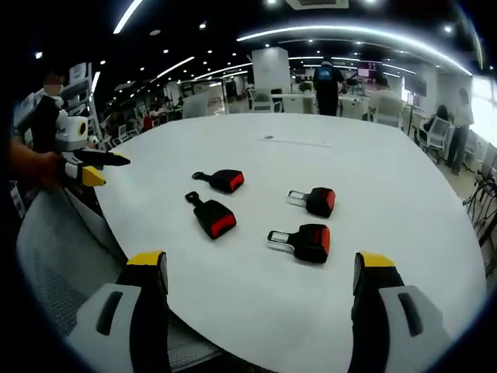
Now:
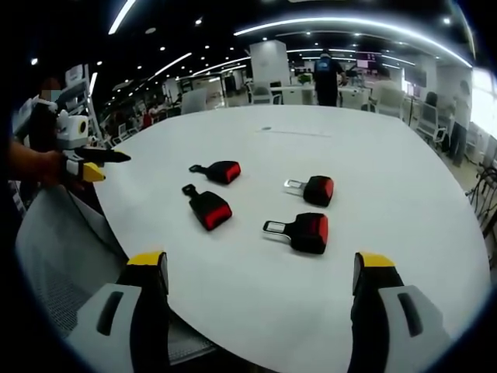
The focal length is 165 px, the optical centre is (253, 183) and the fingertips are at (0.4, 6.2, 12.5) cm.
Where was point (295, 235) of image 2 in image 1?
[299, 245]
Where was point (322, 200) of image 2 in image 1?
[324, 211]
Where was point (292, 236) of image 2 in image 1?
[295, 246]
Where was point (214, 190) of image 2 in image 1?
[218, 199]
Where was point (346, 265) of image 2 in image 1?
[347, 273]
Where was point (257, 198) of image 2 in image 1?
[260, 208]
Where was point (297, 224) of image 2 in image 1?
[301, 235]
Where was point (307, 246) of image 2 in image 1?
[310, 256]
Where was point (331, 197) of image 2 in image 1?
[332, 209]
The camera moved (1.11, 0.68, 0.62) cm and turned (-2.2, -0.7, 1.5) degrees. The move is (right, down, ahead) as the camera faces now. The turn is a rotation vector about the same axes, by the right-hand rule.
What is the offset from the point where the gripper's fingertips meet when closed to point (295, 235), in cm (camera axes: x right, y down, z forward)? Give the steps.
In image 1: (299, 245)
Lens distortion: small
With the camera's turn undone = (299, 245) rotated by (2.2, 0.7, -1.5) degrees = (302, 237)
Shift in x = 302 - 295 = 7 px, too small to triangulate
Depth ~ 19.4 cm
Right of the camera ~ 5.3 cm
Down from the camera ~ 6.5 cm
Offset = (right, down, depth) - fingertips = (5.3, 6.5, 19.4) - (0.4, 6.2, 12.5) = (4.9, 0.3, 6.9) cm
Between the fingers? no
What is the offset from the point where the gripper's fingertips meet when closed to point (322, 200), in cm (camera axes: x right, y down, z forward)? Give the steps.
In image 1: (324, 211)
Lens distortion: small
With the camera's turn undone = (324, 211) rotated by (2.2, 0.7, -1.5) degrees = (327, 203)
Shift in x = 327 - 322 = 5 px, too small to triangulate
Depth ~ 24.7 cm
Right of the camera ~ 11.0 cm
Down from the camera ~ 2.7 cm
Offset = (right, down, depth) - fingertips = (11.0, 2.7, 24.7) - (0.4, 6.2, 12.5) = (10.6, -3.5, 12.2) cm
Between the fingers? no
